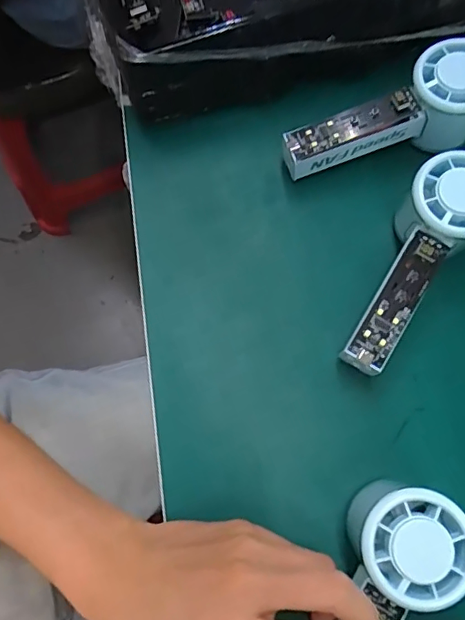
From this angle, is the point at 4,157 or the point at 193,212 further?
the point at 4,157

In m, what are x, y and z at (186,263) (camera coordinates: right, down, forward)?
(-0.034, -0.034, 0.375)

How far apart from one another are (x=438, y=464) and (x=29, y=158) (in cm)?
99.3

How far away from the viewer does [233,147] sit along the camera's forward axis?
1.305ft

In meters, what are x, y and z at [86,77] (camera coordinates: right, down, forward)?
(-0.238, -0.381, 0.831)

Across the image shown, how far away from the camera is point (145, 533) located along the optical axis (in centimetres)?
30.6

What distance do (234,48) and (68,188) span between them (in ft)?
2.67

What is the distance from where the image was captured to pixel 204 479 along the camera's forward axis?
0.33 meters

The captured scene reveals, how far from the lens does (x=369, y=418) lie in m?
0.34

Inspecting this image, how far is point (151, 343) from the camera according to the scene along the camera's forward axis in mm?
358

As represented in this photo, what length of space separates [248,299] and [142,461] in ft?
0.57

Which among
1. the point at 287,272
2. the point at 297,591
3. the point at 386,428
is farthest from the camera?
the point at 287,272

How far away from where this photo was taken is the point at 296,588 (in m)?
0.25

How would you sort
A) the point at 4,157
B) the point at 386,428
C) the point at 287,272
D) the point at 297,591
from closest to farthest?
the point at 297,591
the point at 386,428
the point at 287,272
the point at 4,157

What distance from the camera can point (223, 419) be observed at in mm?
344

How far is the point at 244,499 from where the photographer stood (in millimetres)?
326

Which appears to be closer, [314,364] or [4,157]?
[314,364]

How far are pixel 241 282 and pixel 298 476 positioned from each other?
0.457 feet

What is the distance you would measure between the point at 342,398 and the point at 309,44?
25.9 cm

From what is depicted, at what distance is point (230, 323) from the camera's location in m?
0.37

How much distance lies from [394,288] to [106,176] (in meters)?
0.88

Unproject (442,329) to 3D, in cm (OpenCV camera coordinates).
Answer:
(14.6, 1.4, 36.3)

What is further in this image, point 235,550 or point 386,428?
point 386,428
